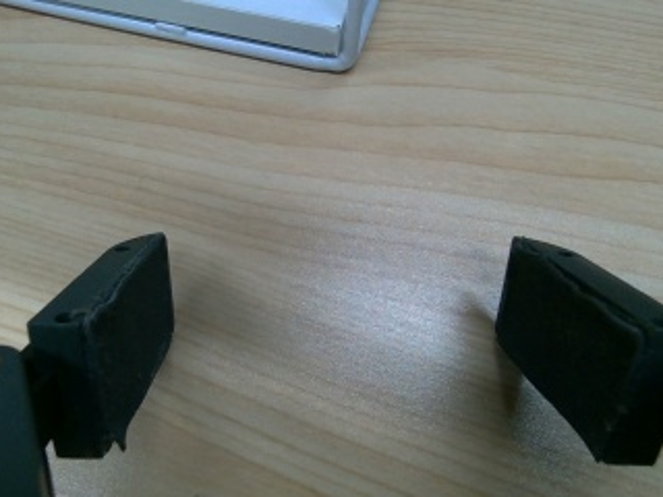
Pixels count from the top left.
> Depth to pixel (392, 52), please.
0.148 meters.
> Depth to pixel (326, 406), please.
0.096 meters.
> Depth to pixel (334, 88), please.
0.139 meters.
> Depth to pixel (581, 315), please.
0.072 meters.
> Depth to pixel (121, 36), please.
0.145 meters.
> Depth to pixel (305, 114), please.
0.133 meters.
